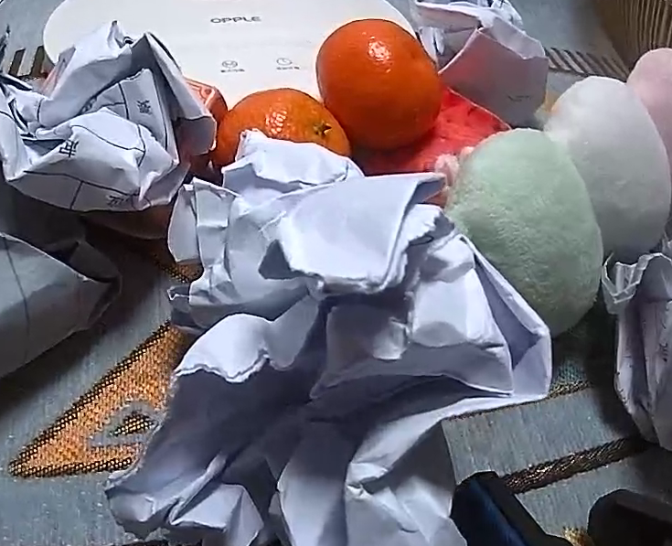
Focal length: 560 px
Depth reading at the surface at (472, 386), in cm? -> 7.4
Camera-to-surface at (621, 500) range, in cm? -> 10.4
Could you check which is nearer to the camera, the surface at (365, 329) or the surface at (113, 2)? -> surface at (365, 329)
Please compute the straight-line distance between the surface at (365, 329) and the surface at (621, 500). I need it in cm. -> 8.0
